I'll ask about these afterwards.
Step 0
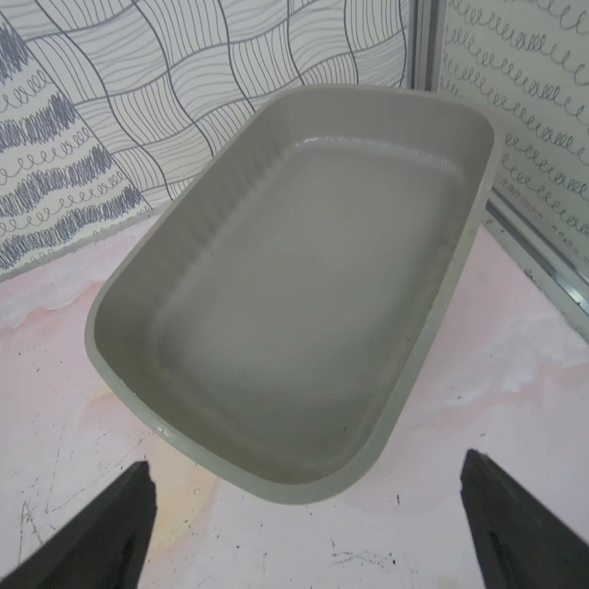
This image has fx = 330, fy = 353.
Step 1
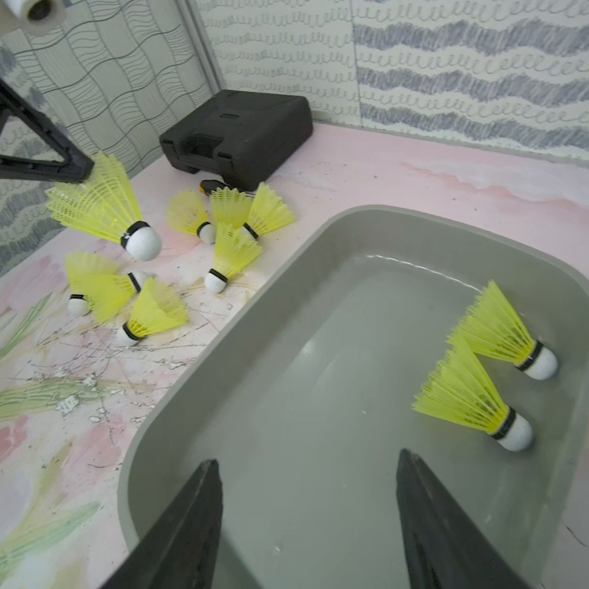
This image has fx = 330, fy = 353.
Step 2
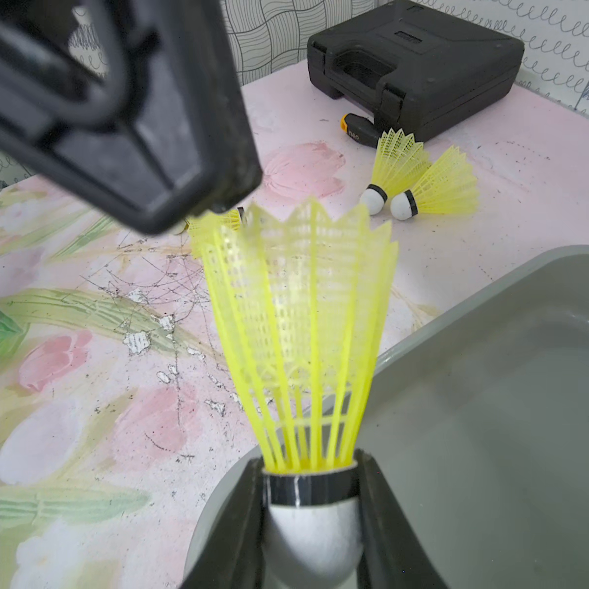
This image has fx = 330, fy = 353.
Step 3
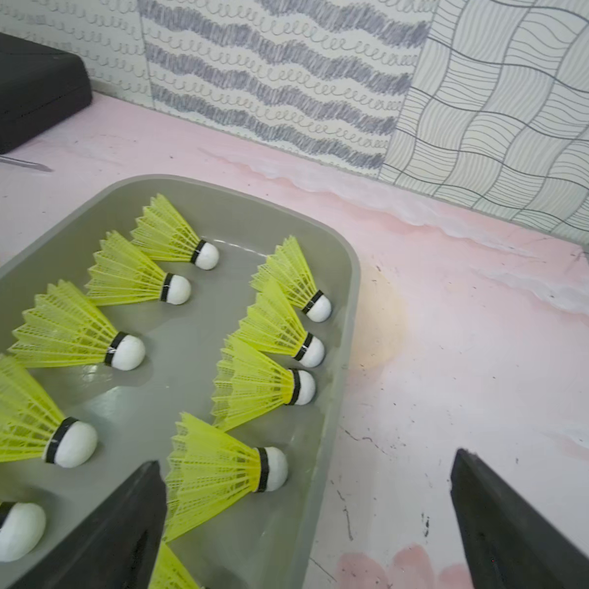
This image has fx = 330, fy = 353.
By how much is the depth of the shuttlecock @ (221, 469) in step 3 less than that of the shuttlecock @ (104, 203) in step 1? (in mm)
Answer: 52 mm.
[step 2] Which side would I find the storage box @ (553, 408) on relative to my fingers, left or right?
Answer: Right.
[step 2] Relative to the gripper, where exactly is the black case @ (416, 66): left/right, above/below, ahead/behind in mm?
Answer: Right by 129 mm, then up by 133 mm, then forward by 405 mm.
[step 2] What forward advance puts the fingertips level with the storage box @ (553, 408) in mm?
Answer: Approx. 114 mm.
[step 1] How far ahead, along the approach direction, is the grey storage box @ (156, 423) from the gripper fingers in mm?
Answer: Approx. 129 mm.
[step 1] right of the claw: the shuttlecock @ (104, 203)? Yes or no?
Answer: No.
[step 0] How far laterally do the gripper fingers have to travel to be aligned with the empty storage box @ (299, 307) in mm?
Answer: Left by 8 mm.
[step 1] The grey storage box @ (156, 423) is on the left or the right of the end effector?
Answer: Left.
